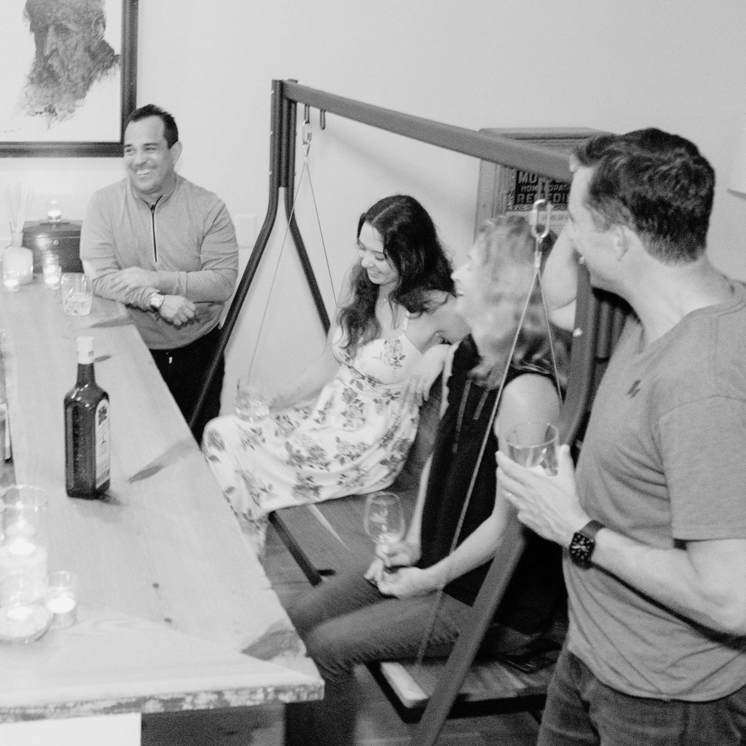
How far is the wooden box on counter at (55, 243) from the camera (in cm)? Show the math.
Endpoints: (22, 243), (79, 243)
True size ≈ 19.8 cm
Apparent size = 79 - 22 = 57 px
Focal length ≈ 980 px
Depth = focal length × true size / apparent size = 980 × 19.8 / 57 = 340.4 cm
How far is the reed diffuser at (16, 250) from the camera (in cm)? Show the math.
Endpoints: (19, 182), (18, 282)
True size ≈ 33.5 cm
Apparent size = √((19 - 18)² + (282 - 182)²) = 100 px
Depth = focal length × true size / apparent size = 980 × 33.5 / 100 = 328.3 cm
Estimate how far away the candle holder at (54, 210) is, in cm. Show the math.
Endpoints: (53, 199), (54, 222)
True size ≈ 8.2 cm
Apparent size = √((54 - 53)² + (222 - 199)²) = 23 px
Depth = focal length × true size / apparent size = 980 × 8.2 / 23 = 349.4 cm
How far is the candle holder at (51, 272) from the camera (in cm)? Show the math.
Endpoints: (50, 251), (52, 288)
True size ≈ 12.1 cm
Apparent size = √((52 - 50)² + (288 - 251)²) = 37 px
Depth = focal length × true size / apparent size = 980 × 12.1 / 37 = 320.5 cm
